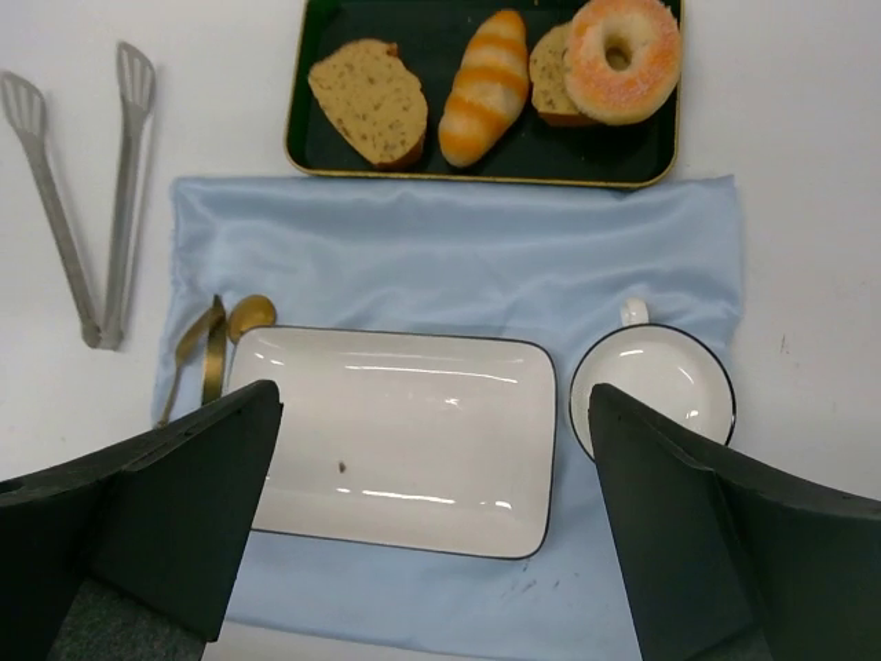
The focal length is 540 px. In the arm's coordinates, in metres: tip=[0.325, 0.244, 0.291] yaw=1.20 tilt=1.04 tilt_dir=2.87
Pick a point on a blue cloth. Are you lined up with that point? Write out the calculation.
Blue cloth: pixel (527, 262)
Spot straight below the gripper: (503, 408)
Offset right in the picture ≈ 0.020 m
Offset up in the picture ≈ 0.112 m
Picture right, in the arm's axes = (cos(yaw), sin(yaw)) = (cos(1.20), sin(1.20)) = (0.362, 0.932)
Picture up, in the arm's axes = (-sin(yaw), cos(yaw)) = (-0.932, 0.362)
Move = offset right * picture right + offset up * picture up = 0.020 * (0.362, 0.932) + 0.112 * (-0.932, 0.362) = (-0.097, 0.059) m
Goal = tip + move = (0.325, 0.244) + (-0.097, 0.059) = (0.228, 0.303) m
Distance to move = sqrt((-0.097)^2 + 0.059^2) = 0.114 m
Lined up (within 0.02 m)? 0.114 >= 0.02, so no
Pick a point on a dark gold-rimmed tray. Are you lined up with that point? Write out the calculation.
Dark gold-rimmed tray: pixel (616, 157)
Spot straight below the gripper: (503, 408)
Offset right in the picture ≈ 0.090 m
Offset up in the picture ≈ 0.195 m
Picture right, in the arm's axes = (cos(yaw), sin(yaw)) = (cos(1.20), sin(1.20)) = (0.362, 0.932)
Picture up, in the arm's axes = (-sin(yaw), cos(yaw)) = (-0.932, 0.362)
Move = offset right * picture right + offset up * picture up = 0.090 * (0.362, 0.932) + 0.195 * (-0.932, 0.362) = (-0.149, 0.154) m
Goal = tip + move = (0.325, 0.244) + (-0.149, 0.154) = (0.176, 0.398) m
Distance to move = sqrt((-0.149)^2 + 0.154^2) = 0.214 m
Lined up (within 0.02 m)? 0.214 >= 0.02, so no
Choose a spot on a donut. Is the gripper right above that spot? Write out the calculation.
Donut: pixel (622, 58)
Spot straight below the gripper: (503, 408)
Offset right in the picture ≈ 0.092 m
Offset up in the picture ≈ 0.251 m
Picture right, in the arm's axes = (cos(yaw), sin(yaw)) = (cos(1.20), sin(1.20)) = (0.362, 0.932)
Picture up, in the arm's axes = (-sin(yaw), cos(yaw)) = (-0.932, 0.362)
Move = offset right * picture right + offset up * picture up = 0.092 * (0.362, 0.932) + 0.251 * (-0.932, 0.362) = (-0.201, 0.177) m
Goal = tip + move = (0.325, 0.244) + (-0.201, 0.177) = (0.124, 0.421) m
Distance to move = sqrt((-0.201)^2 + 0.177^2) = 0.268 m
Lined up (within 0.02 m)? 0.268 >= 0.02, so no
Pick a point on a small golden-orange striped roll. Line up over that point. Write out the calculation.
Small golden-orange striped roll: pixel (487, 97)
Spot straight below the gripper: (503, 408)
Offset right in the picture ≈ -0.006 m
Offset up in the picture ≈ 0.235 m
Picture right, in the arm's axes = (cos(yaw), sin(yaw)) = (cos(1.20), sin(1.20)) = (0.362, 0.932)
Picture up, in the arm's axes = (-sin(yaw), cos(yaw)) = (-0.932, 0.362)
Move = offset right * picture right + offset up * picture up = -0.006 * (0.362, 0.932) + 0.235 * (-0.932, 0.362) = (-0.221, 0.079) m
Goal = tip + move = (0.325, 0.244) + (-0.221, 0.079) = (0.104, 0.323) m
Distance to move = sqrt((-0.221)^2 + 0.079^2) = 0.235 m
Lined up before the move (within 0.02 m)? 0.235 >= 0.02, so no
